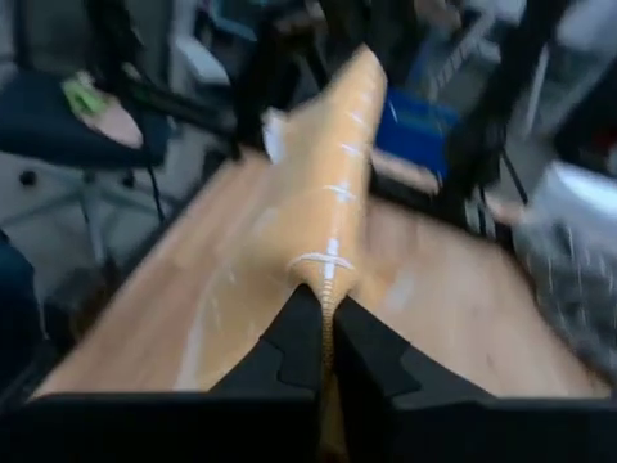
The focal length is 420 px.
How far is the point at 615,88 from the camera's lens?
11.442 ft

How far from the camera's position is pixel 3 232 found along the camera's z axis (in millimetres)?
1406

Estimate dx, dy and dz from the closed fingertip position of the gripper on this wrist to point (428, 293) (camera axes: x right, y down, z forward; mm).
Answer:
(153, 62, 443)

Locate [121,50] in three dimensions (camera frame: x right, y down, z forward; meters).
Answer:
(-0.310, -0.299, 0.663)

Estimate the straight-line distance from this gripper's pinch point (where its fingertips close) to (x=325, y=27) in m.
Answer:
0.327

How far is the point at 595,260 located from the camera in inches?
25.56

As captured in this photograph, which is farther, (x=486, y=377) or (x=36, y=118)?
(x=36, y=118)

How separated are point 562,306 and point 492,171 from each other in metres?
0.218

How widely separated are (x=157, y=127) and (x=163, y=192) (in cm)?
49.4

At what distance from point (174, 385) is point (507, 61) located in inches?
22.21

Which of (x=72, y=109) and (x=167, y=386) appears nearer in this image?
(x=167, y=386)

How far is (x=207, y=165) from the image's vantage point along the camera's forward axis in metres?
0.620

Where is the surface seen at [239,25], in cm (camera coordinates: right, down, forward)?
(-40.0, -119.0, 236.5)

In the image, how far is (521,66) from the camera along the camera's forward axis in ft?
1.854

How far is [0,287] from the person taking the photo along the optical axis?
0.643 metres

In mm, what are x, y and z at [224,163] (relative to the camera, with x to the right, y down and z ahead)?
(-132, -105, 637)

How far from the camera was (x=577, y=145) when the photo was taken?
376.9 centimetres

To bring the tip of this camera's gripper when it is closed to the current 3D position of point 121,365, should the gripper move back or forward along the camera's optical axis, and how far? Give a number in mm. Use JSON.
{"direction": "forward", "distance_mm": 231}

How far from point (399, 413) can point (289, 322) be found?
0.031 meters

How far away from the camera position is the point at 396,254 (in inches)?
23.59

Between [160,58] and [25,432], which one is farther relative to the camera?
[160,58]

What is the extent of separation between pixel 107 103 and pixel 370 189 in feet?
3.072

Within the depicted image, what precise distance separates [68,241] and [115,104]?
57.1 centimetres

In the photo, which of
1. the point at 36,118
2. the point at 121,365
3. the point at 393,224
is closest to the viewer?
the point at 121,365

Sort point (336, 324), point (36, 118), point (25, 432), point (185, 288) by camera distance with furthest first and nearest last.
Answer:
point (36, 118)
point (185, 288)
point (336, 324)
point (25, 432)

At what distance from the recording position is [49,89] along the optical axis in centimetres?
127.6

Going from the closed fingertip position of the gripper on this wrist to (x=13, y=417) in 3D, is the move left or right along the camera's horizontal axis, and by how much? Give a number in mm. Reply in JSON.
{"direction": "left", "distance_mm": 27}
